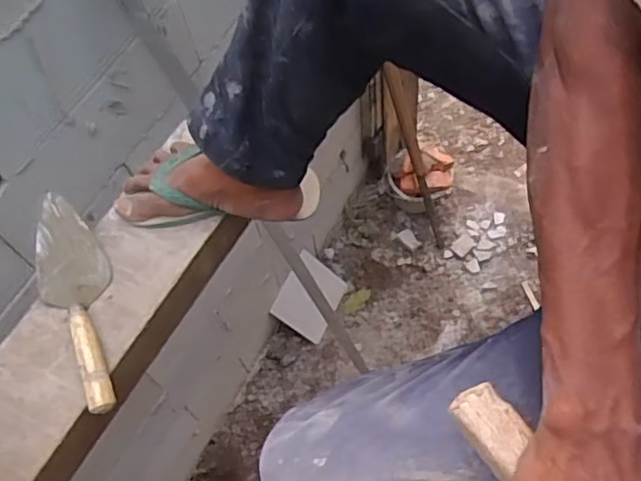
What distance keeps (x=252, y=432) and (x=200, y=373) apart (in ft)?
1.533

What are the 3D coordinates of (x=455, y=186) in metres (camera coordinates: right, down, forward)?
(0.601, -0.237, 2.792)

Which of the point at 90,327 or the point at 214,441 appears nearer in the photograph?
the point at 90,327

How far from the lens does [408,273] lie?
106.51 inches

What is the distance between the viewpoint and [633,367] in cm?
33.9

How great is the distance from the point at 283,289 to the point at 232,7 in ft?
3.924

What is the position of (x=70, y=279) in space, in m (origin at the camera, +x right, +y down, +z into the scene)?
(-0.313, 0.050, 0.814)

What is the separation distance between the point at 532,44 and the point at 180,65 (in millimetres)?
1069

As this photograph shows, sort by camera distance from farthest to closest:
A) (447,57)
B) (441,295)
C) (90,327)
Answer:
(441,295) → (90,327) → (447,57)

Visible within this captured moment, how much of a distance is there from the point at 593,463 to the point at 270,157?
48.2cm

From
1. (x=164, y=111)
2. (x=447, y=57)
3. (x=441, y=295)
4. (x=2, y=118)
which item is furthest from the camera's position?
(x=441, y=295)

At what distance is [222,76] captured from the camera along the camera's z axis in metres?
0.662

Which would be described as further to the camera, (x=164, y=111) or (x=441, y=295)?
(x=441, y=295)

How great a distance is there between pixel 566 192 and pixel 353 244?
241.5 cm

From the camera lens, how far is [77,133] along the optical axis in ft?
4.000

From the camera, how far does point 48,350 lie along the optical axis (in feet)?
2.550

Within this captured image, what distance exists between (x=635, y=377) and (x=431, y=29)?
0.278 m

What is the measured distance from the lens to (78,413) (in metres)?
0.735

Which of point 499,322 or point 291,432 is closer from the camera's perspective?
point 291,432

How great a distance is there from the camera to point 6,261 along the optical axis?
116.7 centimetres

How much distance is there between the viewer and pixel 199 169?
2.589ft

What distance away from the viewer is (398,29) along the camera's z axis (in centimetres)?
47.3

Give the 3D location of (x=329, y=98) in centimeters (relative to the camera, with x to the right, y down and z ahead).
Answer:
(0.9, -13.7, 62.0)
